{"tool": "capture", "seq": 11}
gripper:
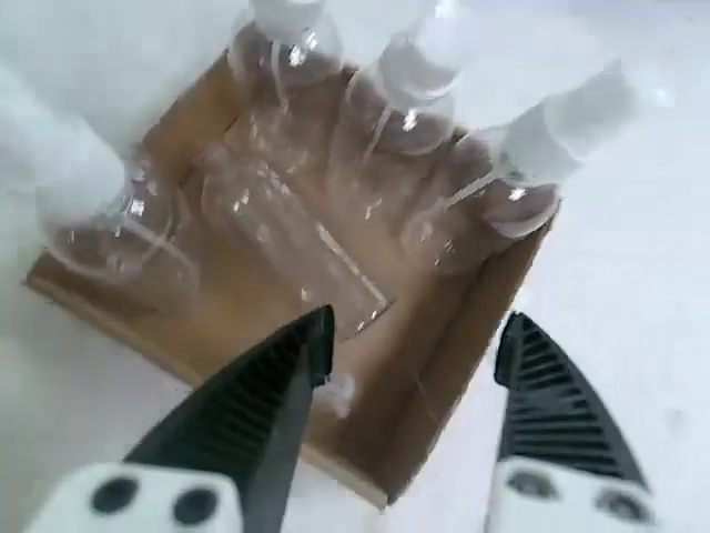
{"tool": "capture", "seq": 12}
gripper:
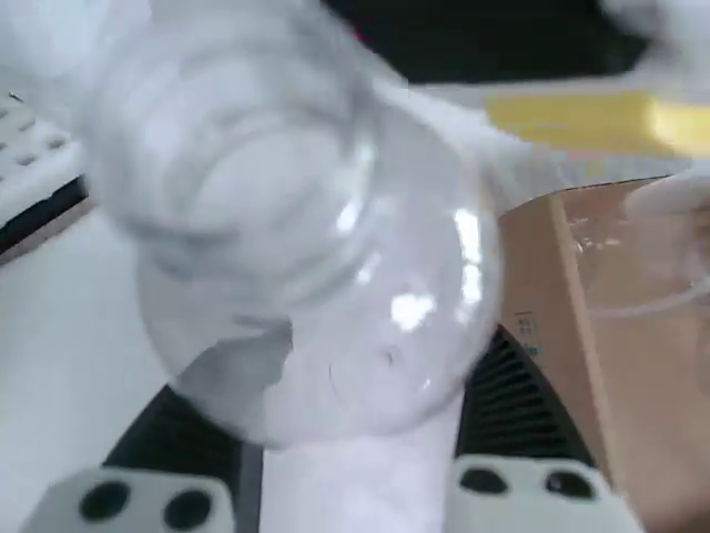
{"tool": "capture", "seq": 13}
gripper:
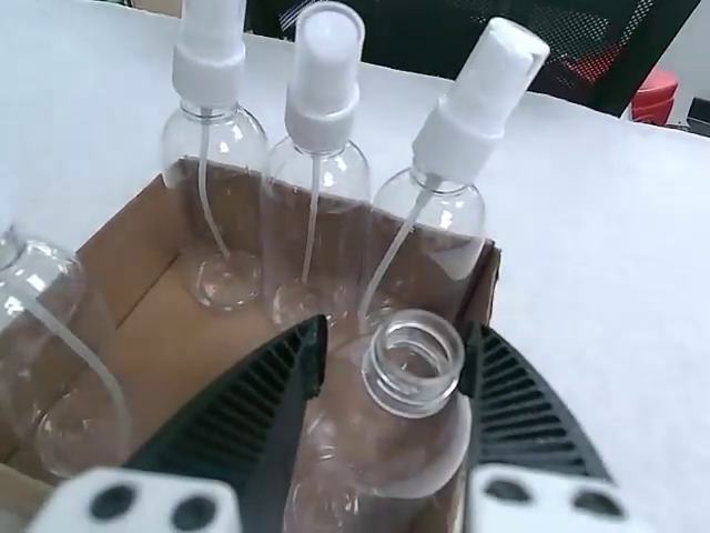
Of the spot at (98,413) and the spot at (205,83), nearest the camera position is the spot at (205,83).
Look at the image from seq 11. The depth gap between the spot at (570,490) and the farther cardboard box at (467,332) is 6.0 inches.
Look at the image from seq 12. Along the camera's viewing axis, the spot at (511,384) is 4.2 inches out.
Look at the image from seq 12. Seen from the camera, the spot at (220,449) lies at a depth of 3.5 inches.
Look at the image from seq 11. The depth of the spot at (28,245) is 9.4 inches.
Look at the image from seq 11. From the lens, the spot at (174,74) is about 11.4 inches away.
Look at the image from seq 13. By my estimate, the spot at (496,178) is 13.2 inches from the camera.
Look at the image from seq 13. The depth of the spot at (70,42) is 15.8 inches.
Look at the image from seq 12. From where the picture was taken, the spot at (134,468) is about 3.2 inches away.
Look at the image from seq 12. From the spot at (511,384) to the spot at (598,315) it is 5.2 inches.
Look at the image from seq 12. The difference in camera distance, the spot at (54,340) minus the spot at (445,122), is -2.0 inches.
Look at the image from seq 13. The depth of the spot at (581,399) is 9.1 inches.
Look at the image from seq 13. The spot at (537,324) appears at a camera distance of 10.1 inches.
